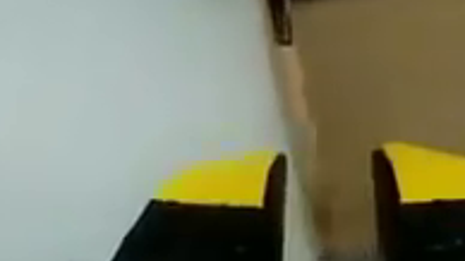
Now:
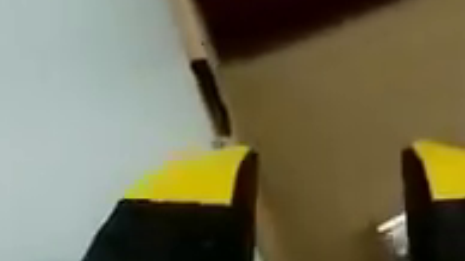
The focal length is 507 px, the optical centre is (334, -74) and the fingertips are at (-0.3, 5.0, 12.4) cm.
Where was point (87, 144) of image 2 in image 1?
[143, 78]
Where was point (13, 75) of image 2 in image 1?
out of view
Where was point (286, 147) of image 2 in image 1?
[339, 90]
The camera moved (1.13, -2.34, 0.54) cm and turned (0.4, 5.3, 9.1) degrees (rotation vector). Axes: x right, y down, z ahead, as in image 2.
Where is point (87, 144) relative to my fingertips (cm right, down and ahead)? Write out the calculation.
In image 1: (143, 78)
Lens distortion: too large to triangulate
Depth ≈ 21.1 cm
Right of the camera ≈ -12.1 cm
Down from the camera ≈ 10.7 cm
From the fingertips = (right, down, depth) − fingertips = (-12.1, 10.7, 21.1) − (-0.3, 5.0, 12.4) = (-11.8, 5.7, 8.7) cm
Between the fingers? no
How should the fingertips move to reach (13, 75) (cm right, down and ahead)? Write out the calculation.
In image 1: out of view, so can't triangulate
Depth ≈ 23.0 cm
Right of the camera ≈ -17.7 cm
Down from the camera ≈ 8.2 cm
From the fingertips = (right, down, depth) − fingertips = (-17.7, 8.2, 23.0) − (-0.3, 5.0, 12.4) = (-17.4, 3.2, 10.6) cm
Between the fingers? no
